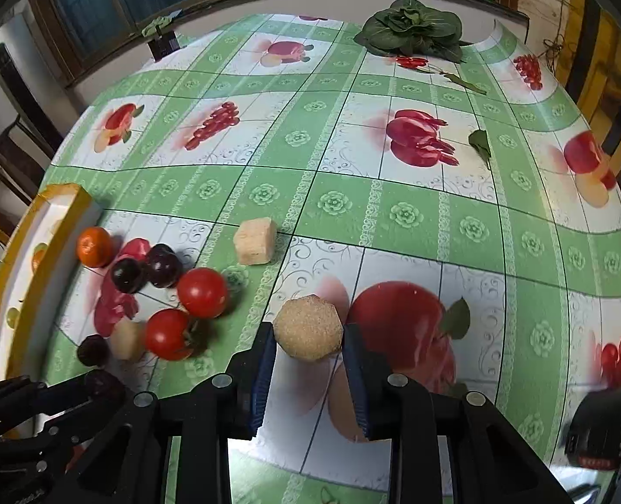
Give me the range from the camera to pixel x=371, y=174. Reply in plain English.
Seen from the camera, pixel x=371, y=174 lies at a depth of 0.190m.
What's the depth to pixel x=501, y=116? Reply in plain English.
The depth at pixel x=501, y=116 is 0.220m.
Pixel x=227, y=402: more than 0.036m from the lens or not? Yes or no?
yes
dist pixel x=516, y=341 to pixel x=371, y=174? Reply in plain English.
The actual distance between pixel x=516, y=341 and pixel x=371, y=174 is close to 0.153m.
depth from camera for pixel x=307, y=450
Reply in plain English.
The camera is separated from pixel x=307, y=450 by 0.109m.
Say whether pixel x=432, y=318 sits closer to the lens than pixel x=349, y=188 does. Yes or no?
yes
